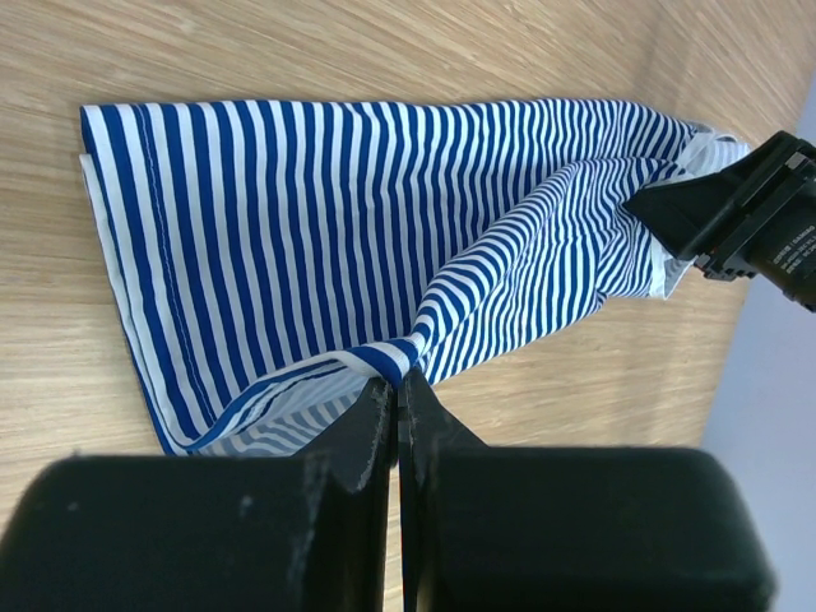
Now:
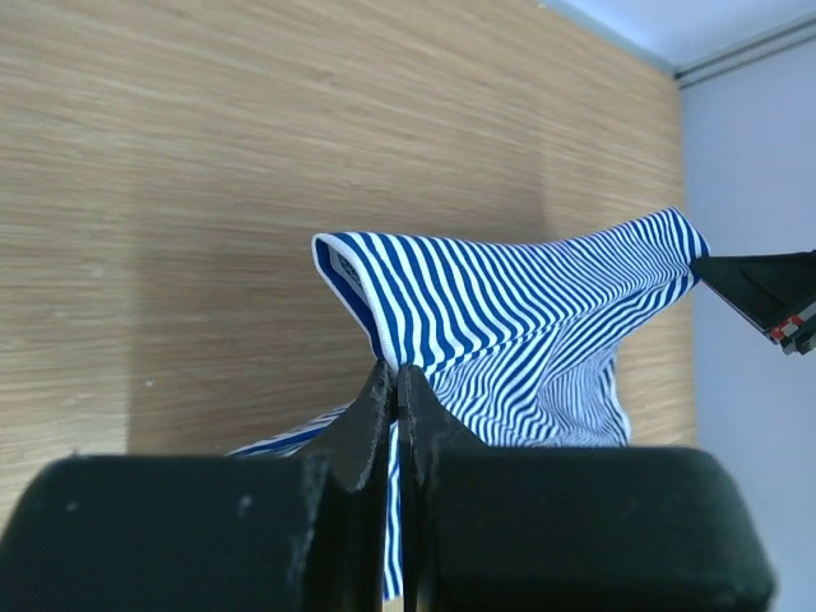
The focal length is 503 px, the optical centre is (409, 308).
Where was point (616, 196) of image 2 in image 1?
[740, 126]
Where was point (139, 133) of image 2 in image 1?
out of view
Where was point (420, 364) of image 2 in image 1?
moved
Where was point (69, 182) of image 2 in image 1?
out of view
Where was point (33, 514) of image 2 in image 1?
on the gripper
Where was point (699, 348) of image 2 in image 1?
[741, 313]
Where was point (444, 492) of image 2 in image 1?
on the gripper
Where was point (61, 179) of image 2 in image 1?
out of view
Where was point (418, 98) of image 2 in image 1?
out of view
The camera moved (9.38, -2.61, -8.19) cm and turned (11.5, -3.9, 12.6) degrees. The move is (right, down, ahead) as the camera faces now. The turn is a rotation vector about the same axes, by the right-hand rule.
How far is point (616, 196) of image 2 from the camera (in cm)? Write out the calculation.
In image 1: (740, 126)
Lens distortion: small
With the camera's turn undone = (740, 126) rotated by (-11.5, 3.9, -12.6) degrees = (731, 159)
Parallax in x = 731 − 616 = 115 px
Pixels from centre = 731 − 409 = 322 px
Depth = (focal length × move right − pixels from centre × move ahead) ÷ parallax = (503 × 9.38 − 322 × (-8.19)) ÷ 115 = (4718.14 − (-2637.18)) ÷ 115 = 7355.32 ÷ 115 = 64.0 cm
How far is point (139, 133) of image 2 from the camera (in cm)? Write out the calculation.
In image 1: out of view, so can't triangulate
Estimated depth ≈ 30.3 cm
